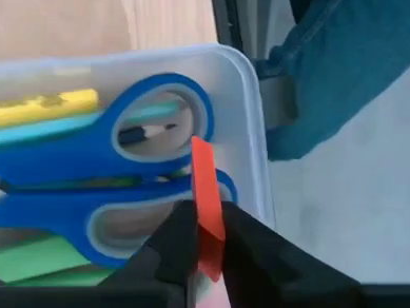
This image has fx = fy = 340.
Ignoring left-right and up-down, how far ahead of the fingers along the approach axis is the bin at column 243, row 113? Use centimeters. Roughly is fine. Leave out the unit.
4
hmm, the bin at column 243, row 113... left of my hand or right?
right
